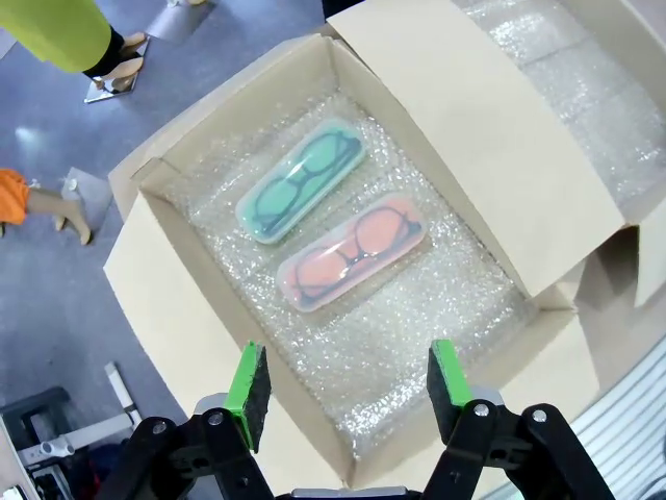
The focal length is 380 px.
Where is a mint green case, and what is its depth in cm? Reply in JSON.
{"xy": [300, 180], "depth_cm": 43.0}
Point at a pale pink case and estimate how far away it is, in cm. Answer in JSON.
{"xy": [354, 251], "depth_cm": 41.3}
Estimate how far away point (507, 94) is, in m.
0.320
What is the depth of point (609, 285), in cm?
36.6
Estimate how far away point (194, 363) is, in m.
0.419
